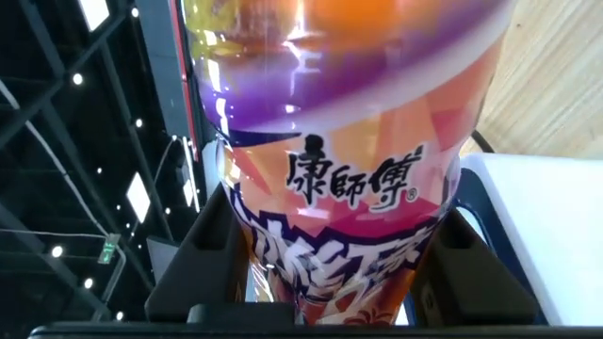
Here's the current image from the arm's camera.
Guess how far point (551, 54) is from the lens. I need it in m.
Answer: Looks like 0.181 m.
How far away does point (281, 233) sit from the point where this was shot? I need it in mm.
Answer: Maybe 72 mm.
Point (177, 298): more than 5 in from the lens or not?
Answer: no
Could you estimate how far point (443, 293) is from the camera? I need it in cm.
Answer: Around 7.5 cm.
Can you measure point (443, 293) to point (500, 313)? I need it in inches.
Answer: About 0.5 in apart.
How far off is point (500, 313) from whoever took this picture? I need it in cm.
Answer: Maybe 6.6 cm.
